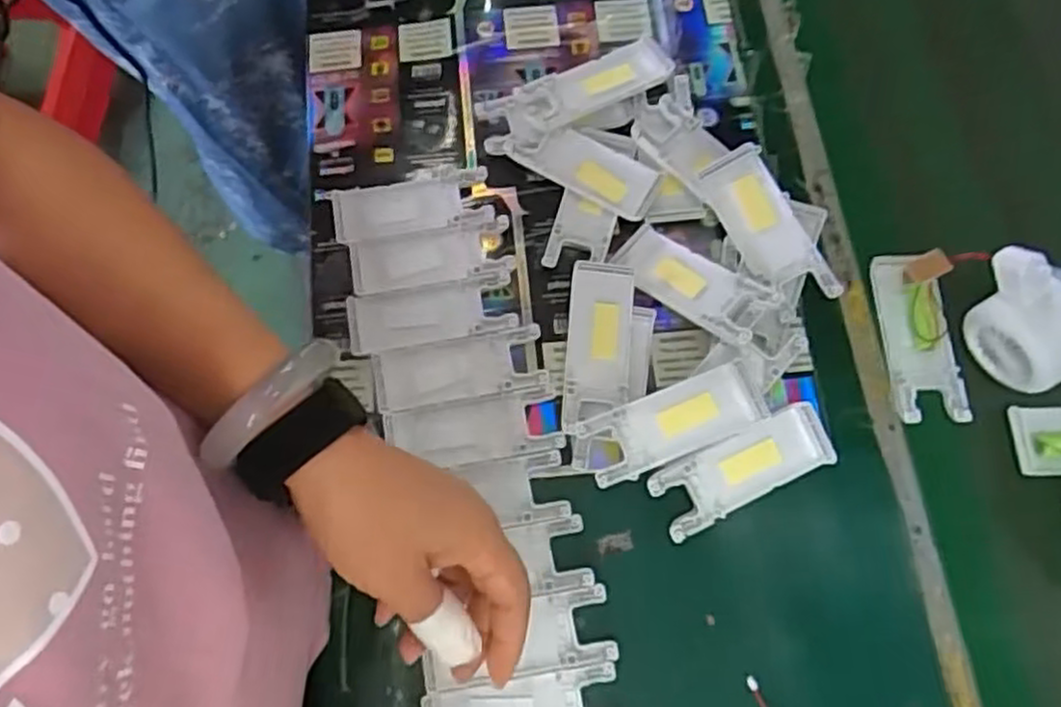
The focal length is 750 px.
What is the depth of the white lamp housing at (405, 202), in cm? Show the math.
Edges: (331, 210), (482, 184)
Real size ~ 10.3 cm
Size in the image = sqrt((482 - 331)**2 + (210 - 184)**2) = 153 px
Distance from the camera = focal length * real size / size in the image = 750 * 10.3 / 153 = 50.5 cm
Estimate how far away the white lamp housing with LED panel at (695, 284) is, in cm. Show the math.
Edges: (617, 251), (760, 328)
Real size ~ 10.0 cm
Size in the image = sqrt((760 - 617)**2 + (328 - 251)**2) = 162 px
Distance from the camera = focal length * real size / size in the image = 750 * 10.0 / 162 = 46.3 cm
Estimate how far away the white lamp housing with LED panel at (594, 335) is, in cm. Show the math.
Edges: (580, 261), (568, 430)
Real size ~ 10.3 cm
Size in the image = sqrt((580 - 568)**2 + (430 - 261)**2) = 169 px
Distance from the camera = focal length * real size / size in the image = 750 * 10.3 / 169 = 45.7 cm
